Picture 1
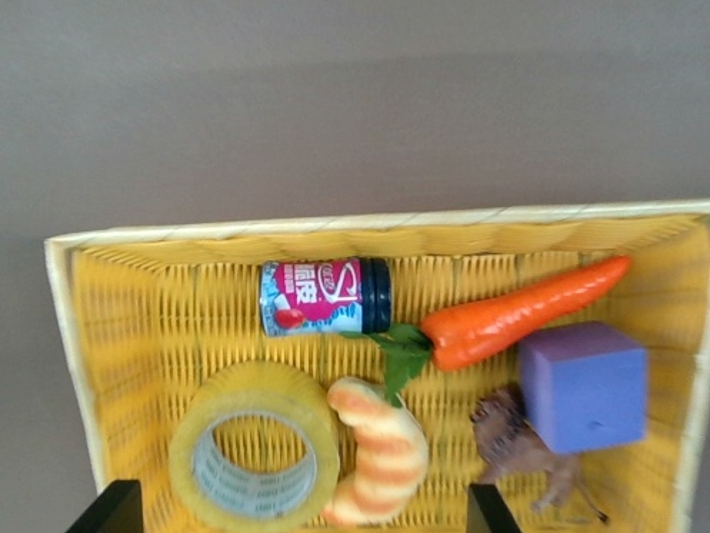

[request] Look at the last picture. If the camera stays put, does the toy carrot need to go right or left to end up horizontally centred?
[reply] left
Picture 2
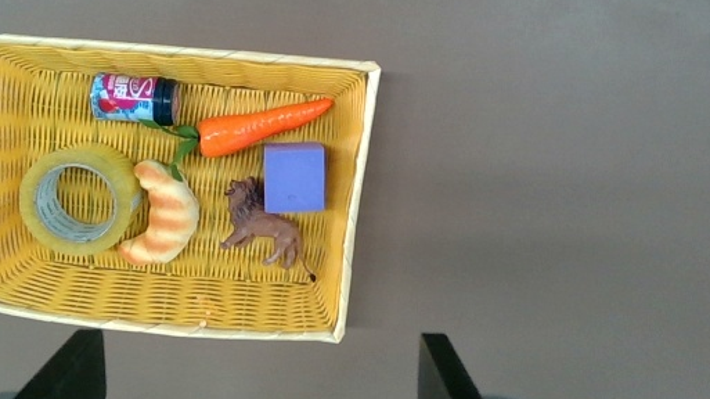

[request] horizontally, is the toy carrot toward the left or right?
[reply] left
